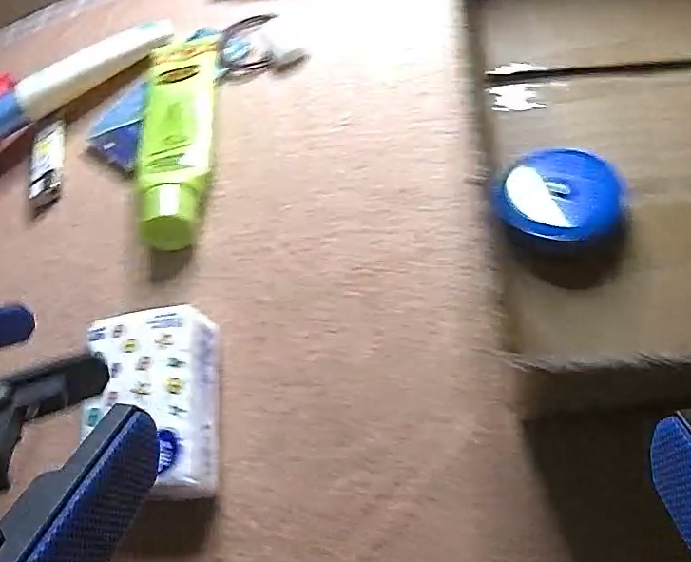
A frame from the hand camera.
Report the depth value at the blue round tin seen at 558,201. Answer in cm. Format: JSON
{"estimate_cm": 21.2}

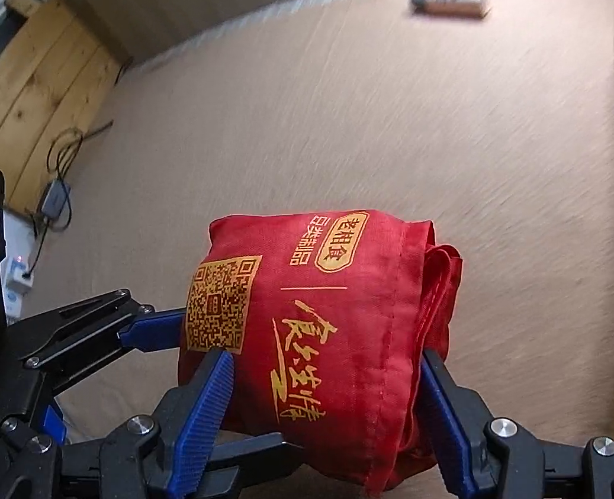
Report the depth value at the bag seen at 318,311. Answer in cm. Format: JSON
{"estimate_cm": 11.0}

